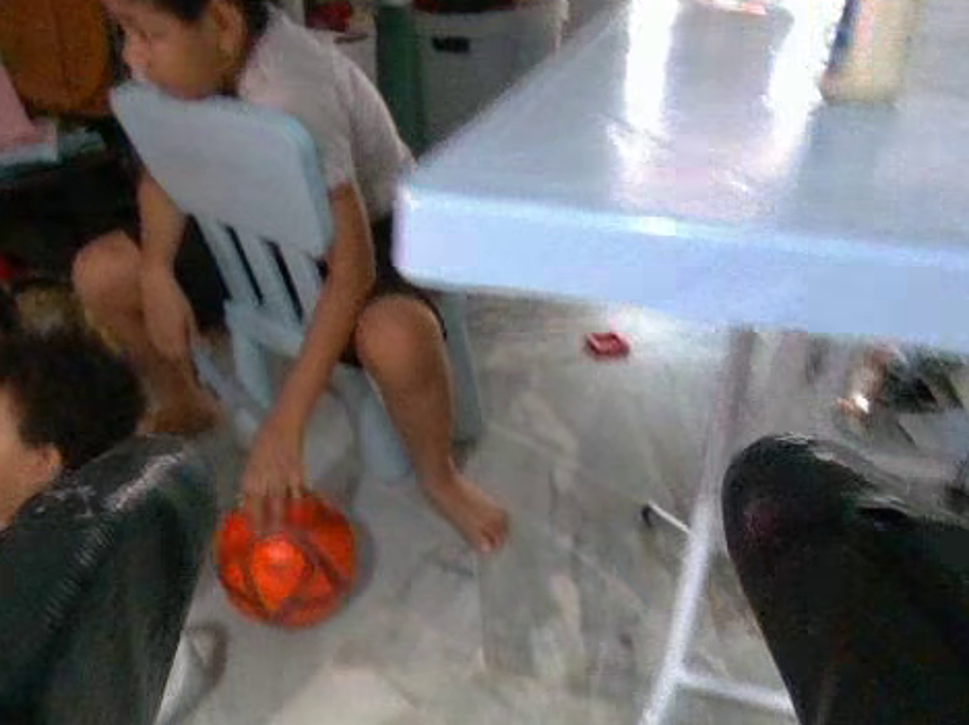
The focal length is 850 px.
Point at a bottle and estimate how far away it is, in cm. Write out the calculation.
Location: (881, 13)
Edge pixels: (844, 7), (913, 26)
Size in pixels = √((913 - 844)² + (26 - 7)²) = 72 px
Actual size ≈ 3.9 cm
Distance from the camera = focal length × actual size / size in pixels = 850 × 3.9 / 72 = 46.0 cm
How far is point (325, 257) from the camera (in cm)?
105.1
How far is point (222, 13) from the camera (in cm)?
89.7
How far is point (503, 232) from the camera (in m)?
0.376
